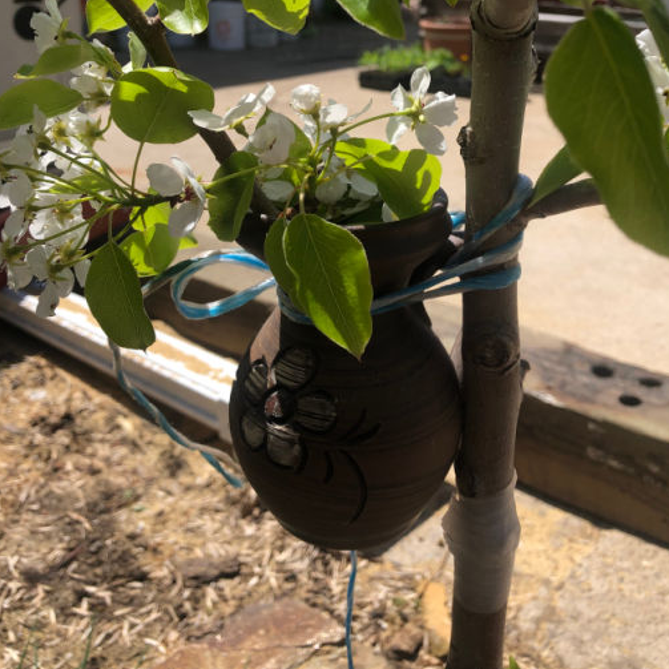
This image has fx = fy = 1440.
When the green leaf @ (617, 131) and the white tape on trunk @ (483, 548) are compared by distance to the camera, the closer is the green leaf.
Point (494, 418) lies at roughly 61 centimeters from the camera.
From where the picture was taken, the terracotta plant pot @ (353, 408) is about 59 centimeters away.
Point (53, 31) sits 56 centimeters from the camera.
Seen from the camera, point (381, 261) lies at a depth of 56 centimeters.
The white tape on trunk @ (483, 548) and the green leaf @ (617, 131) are 27 centimeters apart.
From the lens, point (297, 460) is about 60 centimeters away.
